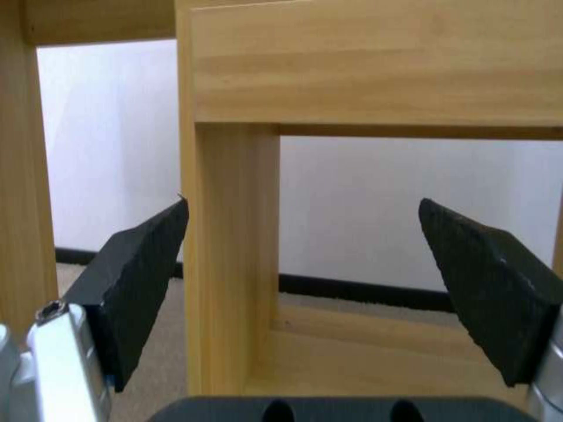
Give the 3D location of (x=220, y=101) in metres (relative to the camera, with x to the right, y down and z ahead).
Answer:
(-0.062, -0.083, 0.286)

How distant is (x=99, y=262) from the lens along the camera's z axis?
0.280 ft

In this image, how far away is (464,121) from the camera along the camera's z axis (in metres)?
0.242

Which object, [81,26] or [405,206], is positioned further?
[405,206]

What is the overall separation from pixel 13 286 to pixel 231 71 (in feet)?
2.901

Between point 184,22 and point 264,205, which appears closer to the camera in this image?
point 184,22

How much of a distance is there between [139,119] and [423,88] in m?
1.038

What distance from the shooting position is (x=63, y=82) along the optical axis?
1086 millimetres

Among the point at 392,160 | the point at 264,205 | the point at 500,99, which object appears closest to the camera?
the point at 500,99

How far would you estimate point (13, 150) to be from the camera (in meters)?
0.748

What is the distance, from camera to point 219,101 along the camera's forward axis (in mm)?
287

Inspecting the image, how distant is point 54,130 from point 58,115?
5.5 centimetres

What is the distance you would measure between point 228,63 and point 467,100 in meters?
0.217

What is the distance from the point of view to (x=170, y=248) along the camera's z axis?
0.110 m

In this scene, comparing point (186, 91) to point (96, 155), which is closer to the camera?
point (186, 91)

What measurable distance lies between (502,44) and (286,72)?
0.180 m

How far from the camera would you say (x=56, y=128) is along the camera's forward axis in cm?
112.5

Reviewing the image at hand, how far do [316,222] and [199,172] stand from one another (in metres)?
0.677

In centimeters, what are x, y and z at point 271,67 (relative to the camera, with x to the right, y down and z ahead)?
(-1.1, -10.3, 27.2)

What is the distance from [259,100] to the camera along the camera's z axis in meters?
0.278

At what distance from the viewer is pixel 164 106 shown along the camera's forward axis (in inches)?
39.76

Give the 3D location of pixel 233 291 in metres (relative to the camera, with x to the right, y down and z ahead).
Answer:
(-0.073, 0.091, 0.427)

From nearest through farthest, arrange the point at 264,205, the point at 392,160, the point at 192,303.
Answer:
1. the point at 192,303
2. the point at 264,205
3. the point at 392,160
